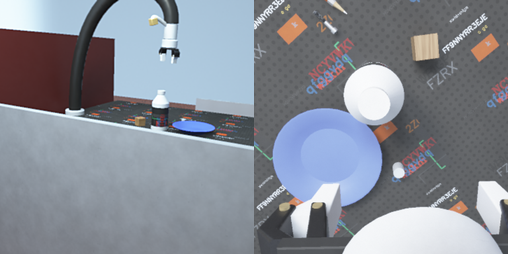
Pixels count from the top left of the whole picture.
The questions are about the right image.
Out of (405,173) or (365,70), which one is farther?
(405,173)

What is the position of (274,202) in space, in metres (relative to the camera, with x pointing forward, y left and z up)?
(0.440, 0.179, -0.127)

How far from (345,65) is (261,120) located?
6.09 inches

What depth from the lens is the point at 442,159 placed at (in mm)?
425

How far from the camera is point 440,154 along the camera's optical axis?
423mm

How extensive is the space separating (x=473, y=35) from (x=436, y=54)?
2.94 inches

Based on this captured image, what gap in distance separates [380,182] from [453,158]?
0.422 feet

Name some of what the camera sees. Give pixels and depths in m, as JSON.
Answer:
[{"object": "plate", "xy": [327, 154], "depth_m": 0.415}, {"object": "cube", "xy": [424, 47], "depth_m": 0.345}, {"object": "bolt", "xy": [320, 17], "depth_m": 0.356}, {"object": "cap", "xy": [398, 170], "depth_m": 0.404}, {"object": "bottle", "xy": [373, 96], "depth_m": 0.239}]

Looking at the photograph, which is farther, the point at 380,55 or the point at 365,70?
the point at 380,55

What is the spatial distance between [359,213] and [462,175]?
0.19 m

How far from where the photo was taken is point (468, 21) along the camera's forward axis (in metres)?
0.37

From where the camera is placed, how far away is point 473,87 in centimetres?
39.3

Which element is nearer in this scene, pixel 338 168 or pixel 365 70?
pixel 365 70

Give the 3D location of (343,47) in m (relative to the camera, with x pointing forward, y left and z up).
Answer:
(0.374, 0.053, 0.113)

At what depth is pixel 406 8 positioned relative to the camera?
1.185ft

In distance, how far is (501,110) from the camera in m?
0.40

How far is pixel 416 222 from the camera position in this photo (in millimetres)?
76

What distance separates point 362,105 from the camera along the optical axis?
242 millimetres
